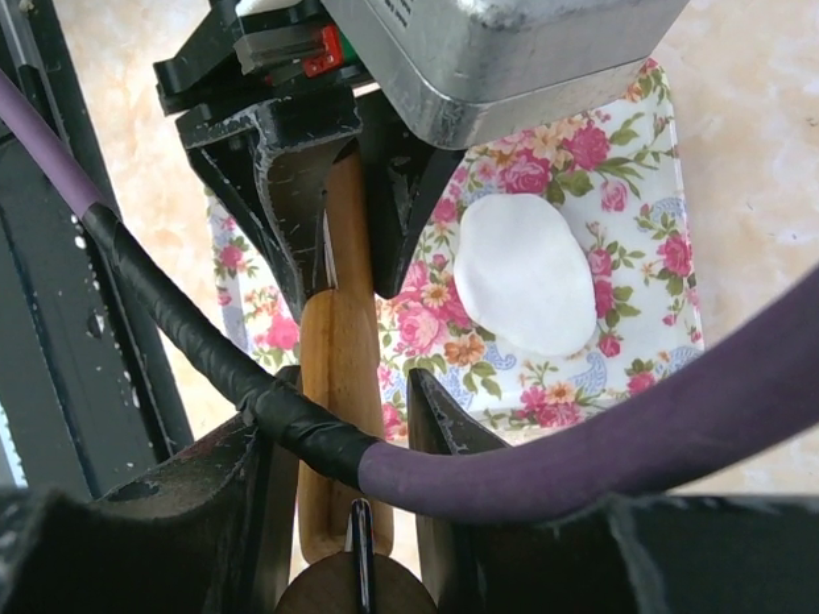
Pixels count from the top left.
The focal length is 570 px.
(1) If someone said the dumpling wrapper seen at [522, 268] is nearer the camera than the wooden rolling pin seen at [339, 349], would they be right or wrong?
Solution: Wrong
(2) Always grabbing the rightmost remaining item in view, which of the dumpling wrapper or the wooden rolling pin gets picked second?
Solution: The wooden rolling pin
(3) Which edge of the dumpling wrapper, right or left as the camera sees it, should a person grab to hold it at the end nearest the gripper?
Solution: Left
